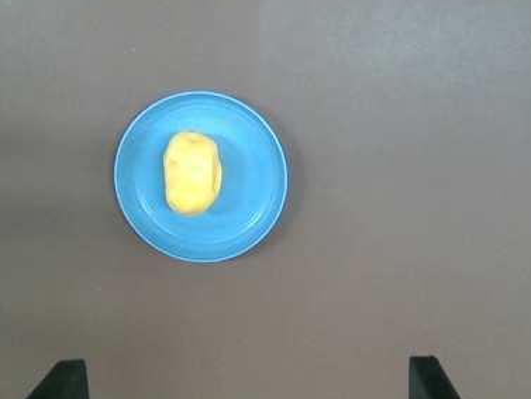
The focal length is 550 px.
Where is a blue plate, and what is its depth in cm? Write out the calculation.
Position in the image: (245, 209)
Endpoints: (114, 176), (286, 176)
Apparent size = 286 - 114 = 172 px
True size ~ 19.9 cm
Depth = focal length * true size / apparent size = 550 * 19.9 / 172 = 63.6 cm
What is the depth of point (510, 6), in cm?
60.9
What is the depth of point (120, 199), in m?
0.63
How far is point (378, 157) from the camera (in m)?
0.64
